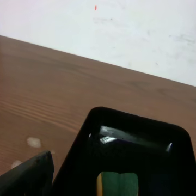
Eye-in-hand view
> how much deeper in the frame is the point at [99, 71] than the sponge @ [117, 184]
31.4 cm.
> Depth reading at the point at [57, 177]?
21.9 cm.
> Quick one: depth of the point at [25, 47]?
64.5 cm.
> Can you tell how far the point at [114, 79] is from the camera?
53.3 cm.
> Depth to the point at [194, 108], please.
45.0 cm.
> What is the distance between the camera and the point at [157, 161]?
29.6 cm.
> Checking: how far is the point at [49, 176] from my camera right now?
9.7 cm.
